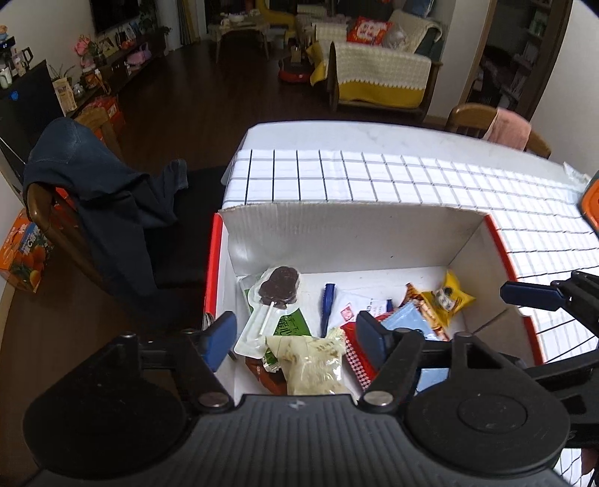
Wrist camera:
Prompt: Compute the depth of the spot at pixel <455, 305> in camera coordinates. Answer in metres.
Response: approx. 0.267 metres

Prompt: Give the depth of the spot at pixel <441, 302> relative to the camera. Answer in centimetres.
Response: approx. 26.5 centimetres

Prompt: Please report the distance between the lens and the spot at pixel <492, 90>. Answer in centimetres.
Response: approx. 234.3 centimetres

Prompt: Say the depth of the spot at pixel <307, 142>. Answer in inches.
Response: approx. 23.2 inches

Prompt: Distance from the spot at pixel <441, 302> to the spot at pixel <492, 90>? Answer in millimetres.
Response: approx. 3626 millimetres

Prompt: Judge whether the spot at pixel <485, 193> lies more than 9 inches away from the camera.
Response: yes

